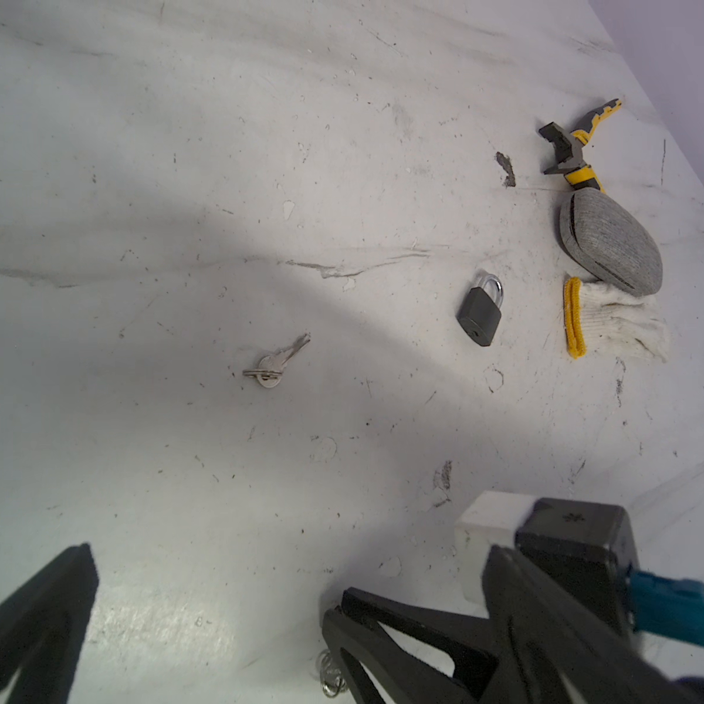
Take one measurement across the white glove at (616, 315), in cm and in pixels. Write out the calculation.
Actual size ≈ 6.3 cm
Endpoints: (615, 353), (617, 288)
Size in pixels = √((617 − 615)² + (353 − 288)²) = 65 px
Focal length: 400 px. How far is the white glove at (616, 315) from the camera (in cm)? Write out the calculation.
Depth = focal length × actual size / size in pixels = 400 × 6.3 / 65 = 38.8 cm
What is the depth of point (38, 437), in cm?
15.8
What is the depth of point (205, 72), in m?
0.21
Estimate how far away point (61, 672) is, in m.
0.08
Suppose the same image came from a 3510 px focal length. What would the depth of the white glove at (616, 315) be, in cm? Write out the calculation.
Depth = focal length × actual size / size in pixels = 3510 × 6.3 / 65 = 340.2 cm
